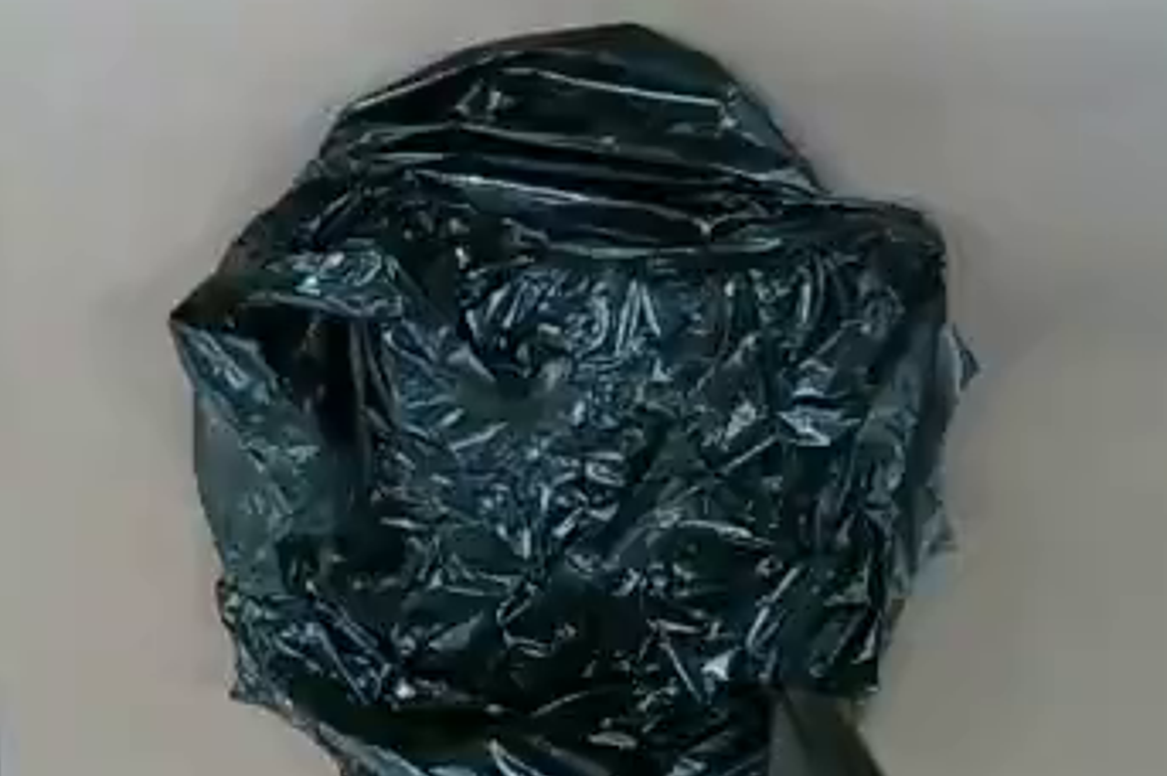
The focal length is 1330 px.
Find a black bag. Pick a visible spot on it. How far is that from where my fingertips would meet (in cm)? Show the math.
Where the fingertips would meet: at (392, 716), depth ≈ 15.6 cm
Black bag: at (580, 396), depth ≈ 58.7 cm
Forward = object depth - fingertip depth = 58.7 - 15.6 = 43.1 cm
Right of the fingertips ≈ 6.1 cm
Down from the fingertips ≈ -0.2 cm
Distance = √(forward² + right² + down²) = √(43.1² + 6.1² + (-0.2)²) = 43.5 cm
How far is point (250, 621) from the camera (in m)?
0.605
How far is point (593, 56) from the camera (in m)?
0.537
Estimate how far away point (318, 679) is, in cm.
60.9
